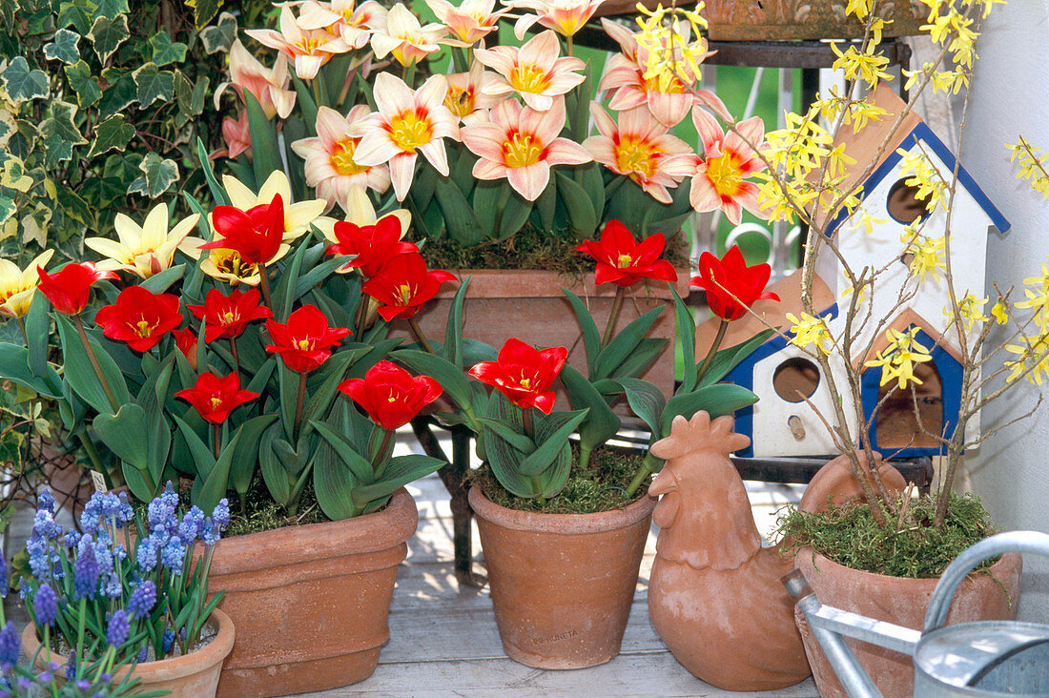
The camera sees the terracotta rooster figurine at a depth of 1.5 metres.
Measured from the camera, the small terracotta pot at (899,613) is 1.3 metres away.
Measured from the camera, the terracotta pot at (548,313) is 1.6 metres away.
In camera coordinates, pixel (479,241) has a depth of 1.6 metres.
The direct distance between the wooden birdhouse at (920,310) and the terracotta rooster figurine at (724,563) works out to 0.3 metres.
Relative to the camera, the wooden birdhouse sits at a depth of 1.6 metres.
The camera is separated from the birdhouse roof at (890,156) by 1.6 metres.
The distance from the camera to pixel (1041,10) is 1.5 metres.
